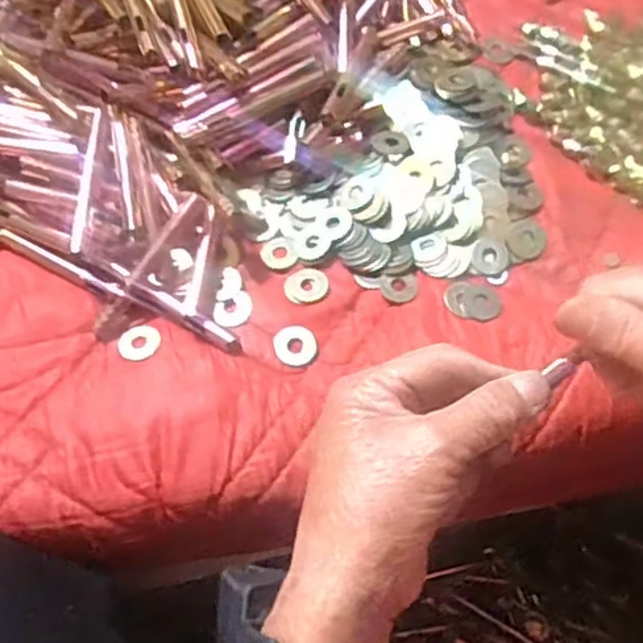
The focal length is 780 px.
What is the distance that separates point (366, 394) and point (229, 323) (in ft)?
0.430

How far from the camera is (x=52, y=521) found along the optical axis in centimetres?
36.7

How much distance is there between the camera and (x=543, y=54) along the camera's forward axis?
0.503m

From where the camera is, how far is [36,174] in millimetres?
432

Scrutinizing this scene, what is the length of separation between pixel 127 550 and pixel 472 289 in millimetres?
222

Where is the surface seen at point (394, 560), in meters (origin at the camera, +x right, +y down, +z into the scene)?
(0.026, 0.084, 0.272)

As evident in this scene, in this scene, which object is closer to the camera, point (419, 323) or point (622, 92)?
point (419, 323)

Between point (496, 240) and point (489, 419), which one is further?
point (496, 240)

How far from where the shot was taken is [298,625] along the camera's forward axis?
0.874ft

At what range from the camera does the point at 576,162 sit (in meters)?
0.465

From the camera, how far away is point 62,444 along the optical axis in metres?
0.383

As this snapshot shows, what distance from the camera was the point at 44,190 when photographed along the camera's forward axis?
1.422 feet

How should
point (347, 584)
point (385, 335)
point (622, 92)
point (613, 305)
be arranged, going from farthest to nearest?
point (622, 92) > point (385, 335) > point (613, 305) > point (347, 584)

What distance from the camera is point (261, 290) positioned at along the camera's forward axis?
42.7cm

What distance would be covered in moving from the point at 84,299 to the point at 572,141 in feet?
0.983

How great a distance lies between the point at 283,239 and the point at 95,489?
0.550 ft

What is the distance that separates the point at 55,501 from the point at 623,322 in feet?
0.877

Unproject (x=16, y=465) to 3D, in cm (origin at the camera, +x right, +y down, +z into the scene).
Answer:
(-14.7, 7.0, 37.9)

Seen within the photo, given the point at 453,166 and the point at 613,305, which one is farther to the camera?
the point at 453,166

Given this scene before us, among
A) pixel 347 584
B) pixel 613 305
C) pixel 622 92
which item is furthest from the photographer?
pixel 622 92

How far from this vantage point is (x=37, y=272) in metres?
0.433

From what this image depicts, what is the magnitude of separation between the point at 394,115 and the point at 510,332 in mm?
150

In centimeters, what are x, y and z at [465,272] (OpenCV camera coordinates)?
(8.0, -2.7, 42.7)
